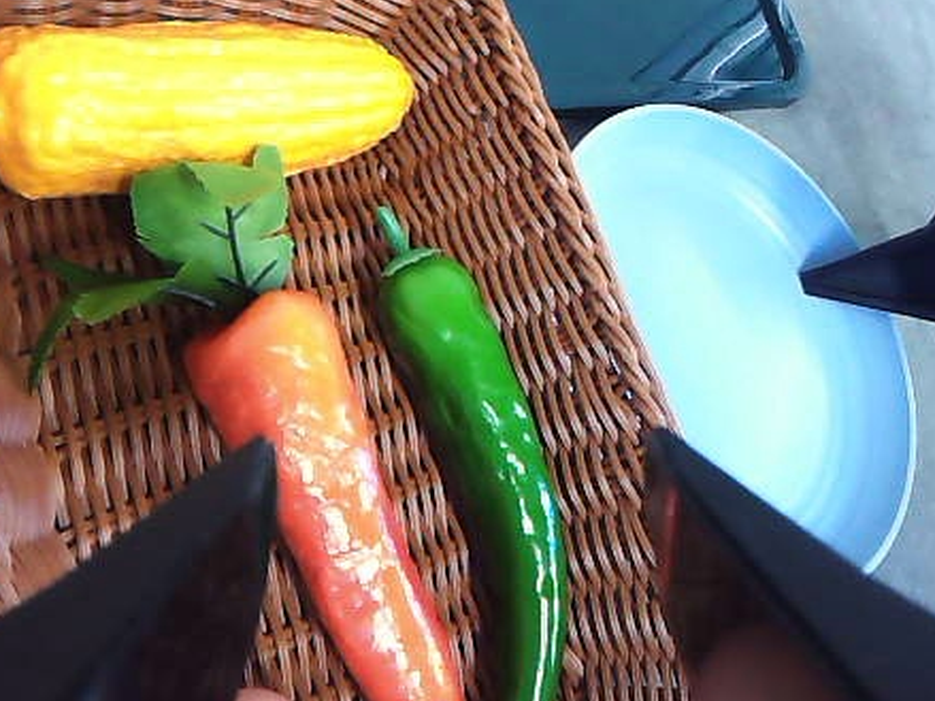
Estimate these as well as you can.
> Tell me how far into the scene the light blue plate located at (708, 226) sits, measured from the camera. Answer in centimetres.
43.9
